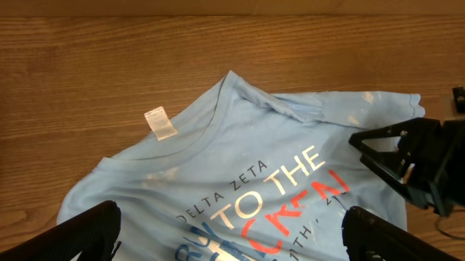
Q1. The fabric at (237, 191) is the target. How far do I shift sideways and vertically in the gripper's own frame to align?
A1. 0.3in to the right, 5.5in down

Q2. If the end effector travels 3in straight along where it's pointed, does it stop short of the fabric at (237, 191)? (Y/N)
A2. Y

